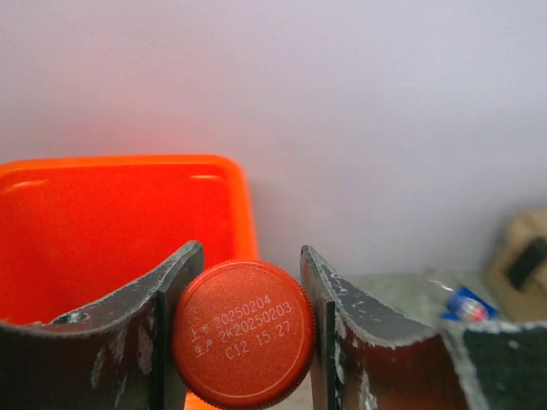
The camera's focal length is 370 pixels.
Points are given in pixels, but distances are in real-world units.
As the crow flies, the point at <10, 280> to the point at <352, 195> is 52 centimeters.
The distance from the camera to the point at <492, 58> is 51 centimeters.
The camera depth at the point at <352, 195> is 65 centimeters.
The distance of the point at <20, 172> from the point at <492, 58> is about 62 centimeters.
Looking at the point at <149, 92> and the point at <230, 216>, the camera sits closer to the point at <230, 216>.
